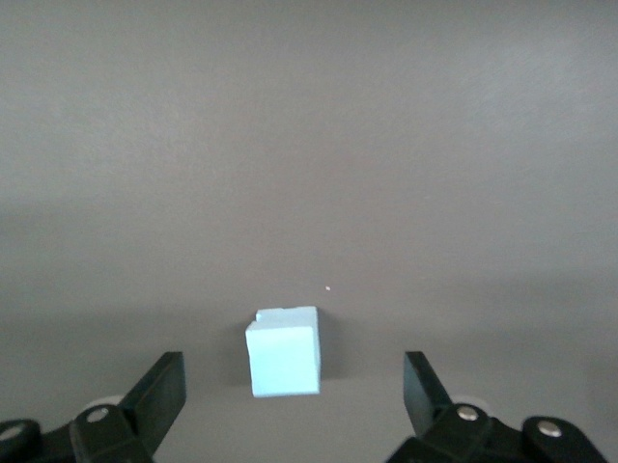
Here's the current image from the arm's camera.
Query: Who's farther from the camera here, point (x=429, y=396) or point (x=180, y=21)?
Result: point (x=180, y=21)
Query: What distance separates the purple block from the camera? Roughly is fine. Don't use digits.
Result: no purple block in view
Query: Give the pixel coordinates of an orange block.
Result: orange block not found
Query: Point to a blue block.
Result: (x=282, y=352)
